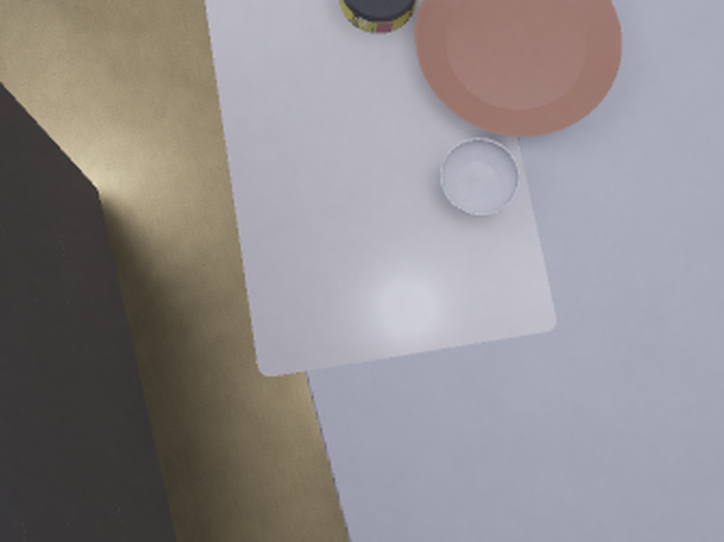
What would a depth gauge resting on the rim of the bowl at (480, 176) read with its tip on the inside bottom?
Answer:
1.9 cm.
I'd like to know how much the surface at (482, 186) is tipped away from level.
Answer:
1 degree.
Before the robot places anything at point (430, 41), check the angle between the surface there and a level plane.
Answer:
20 degrees.
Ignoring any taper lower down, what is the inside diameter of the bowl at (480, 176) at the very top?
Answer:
7.9 cm.
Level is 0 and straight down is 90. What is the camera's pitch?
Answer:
79 degrees.
